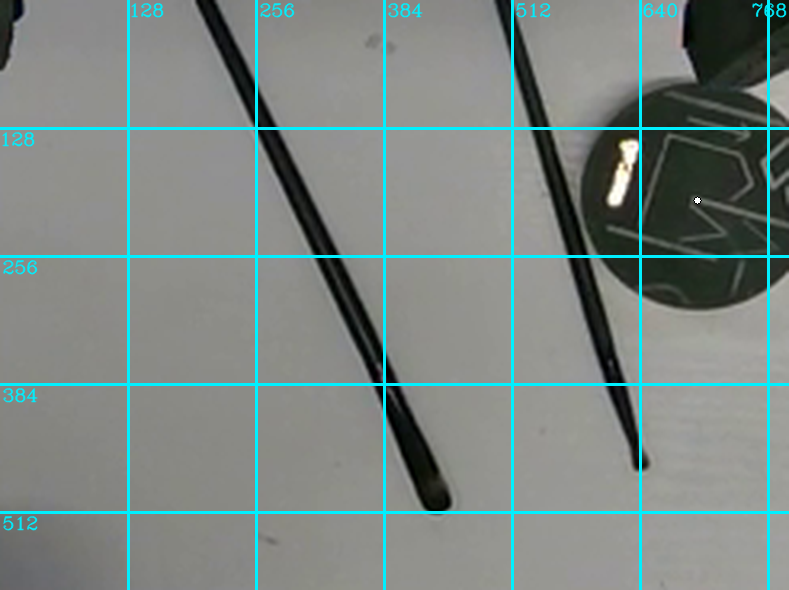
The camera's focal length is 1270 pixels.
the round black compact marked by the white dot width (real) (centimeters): 6
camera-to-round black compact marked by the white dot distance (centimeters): 34
